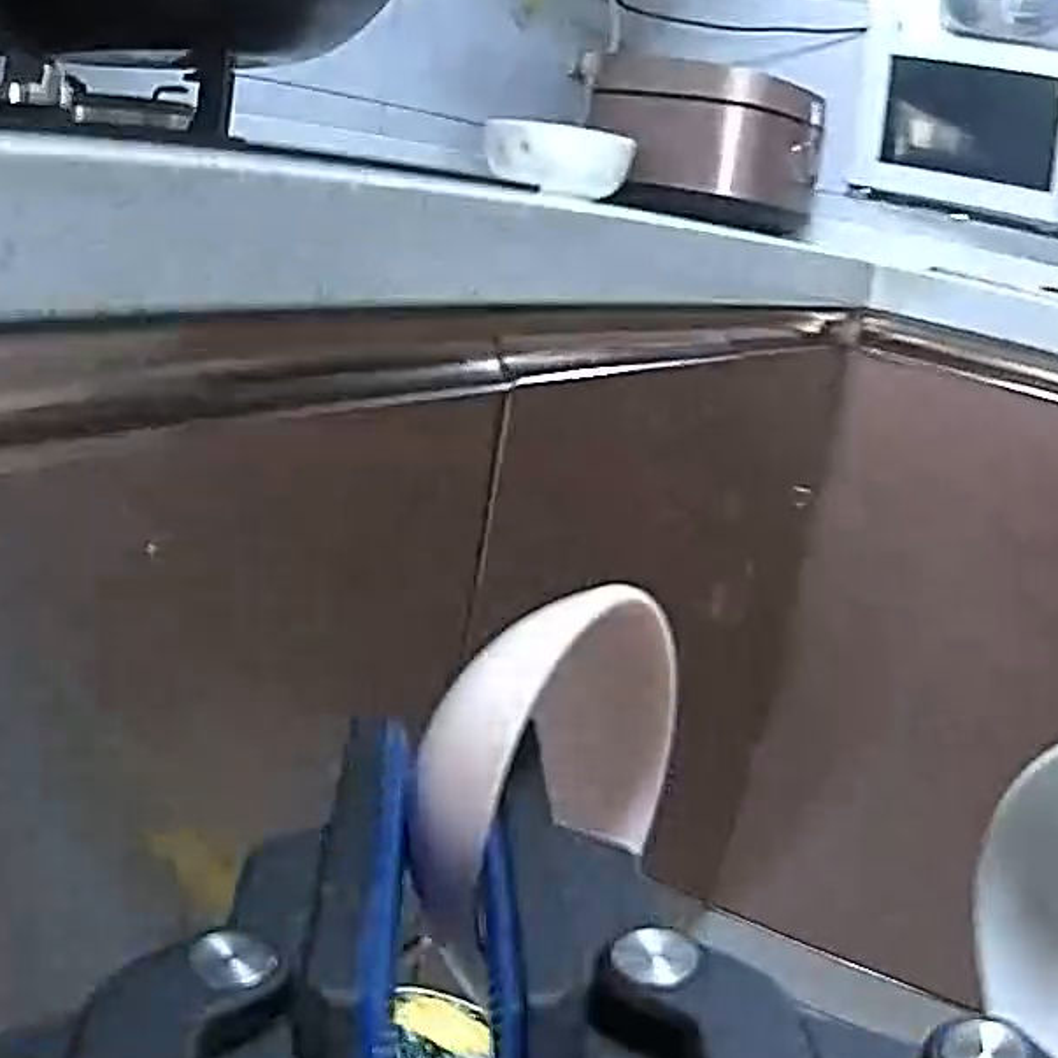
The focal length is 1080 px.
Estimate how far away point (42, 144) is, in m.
0.252
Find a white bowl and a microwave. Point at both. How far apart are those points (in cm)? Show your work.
White bowl: at (562, 158), depth ~ 119.2 cm
Microwave: at (990, 127), depth ~ 129.9 cm
Difference across the image ~ 62.9 cm
Depth difference = 129.9 - 119.2 = 10.7 cm
Total distance = sqrt(difference across the image**2 + depth difference**2) = sqrt(62.9**2 + 10.7**2) = 63.8 cm
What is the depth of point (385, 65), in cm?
119.1
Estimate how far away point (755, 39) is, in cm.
148.9
